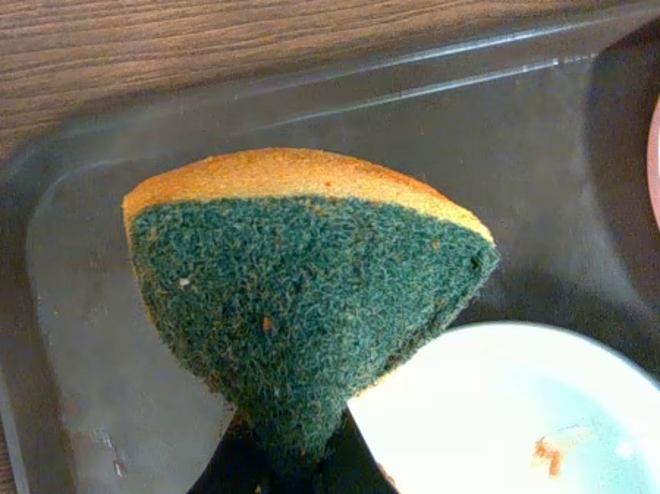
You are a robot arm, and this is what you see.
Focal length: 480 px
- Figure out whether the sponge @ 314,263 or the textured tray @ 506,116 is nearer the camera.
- Should be the sponge.
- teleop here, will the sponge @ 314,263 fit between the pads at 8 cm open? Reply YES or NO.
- YES
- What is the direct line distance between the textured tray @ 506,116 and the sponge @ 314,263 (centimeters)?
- roughly 19 cm
